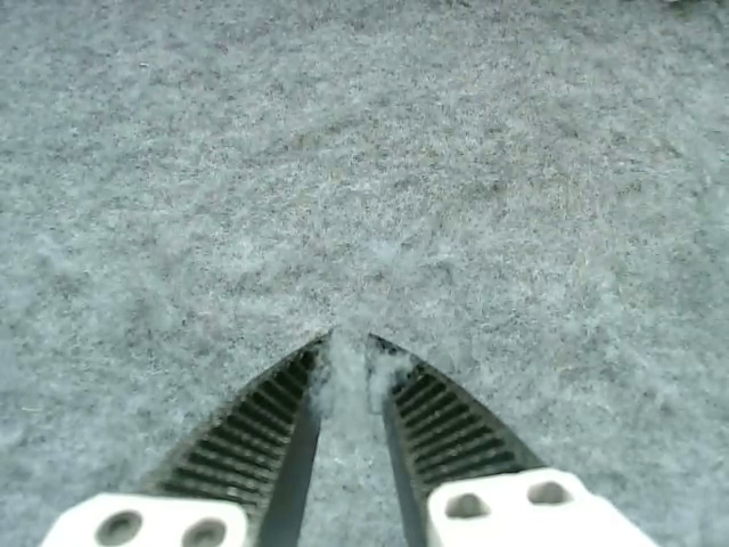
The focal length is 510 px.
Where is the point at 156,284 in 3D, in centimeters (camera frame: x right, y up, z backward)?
(-7.0, -0.4, -17.3)

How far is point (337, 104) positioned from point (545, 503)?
0.545 feet

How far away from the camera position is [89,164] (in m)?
0.187

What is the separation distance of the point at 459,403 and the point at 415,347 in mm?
67

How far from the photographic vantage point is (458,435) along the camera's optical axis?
97mm

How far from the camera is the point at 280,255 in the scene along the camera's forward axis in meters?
0.180

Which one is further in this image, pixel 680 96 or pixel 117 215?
pixel 680 96

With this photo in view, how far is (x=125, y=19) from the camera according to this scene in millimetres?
213

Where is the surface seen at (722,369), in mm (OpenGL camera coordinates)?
(122, -33, -176)

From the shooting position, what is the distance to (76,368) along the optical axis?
0.529ft

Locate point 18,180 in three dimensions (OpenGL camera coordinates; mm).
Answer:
(-123, 33, -183)

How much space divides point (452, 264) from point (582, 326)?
4.9 centimetres

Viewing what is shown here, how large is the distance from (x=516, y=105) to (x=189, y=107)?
13.0 centimetres

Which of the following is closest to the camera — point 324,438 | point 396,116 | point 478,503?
point 478,503

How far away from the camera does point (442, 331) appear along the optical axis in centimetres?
17.4

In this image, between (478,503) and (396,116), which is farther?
(396,116)

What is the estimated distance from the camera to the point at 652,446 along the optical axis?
0.165 meters

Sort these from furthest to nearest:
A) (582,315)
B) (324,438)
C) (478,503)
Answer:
(582,315) → (324,438) → (478,503)

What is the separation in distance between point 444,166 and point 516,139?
0.033 meters

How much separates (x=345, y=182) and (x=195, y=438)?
0.118 m

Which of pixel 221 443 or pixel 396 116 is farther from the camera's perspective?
pixel 396 116

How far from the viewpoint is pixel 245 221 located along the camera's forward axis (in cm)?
18.4

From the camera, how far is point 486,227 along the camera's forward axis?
0.190m
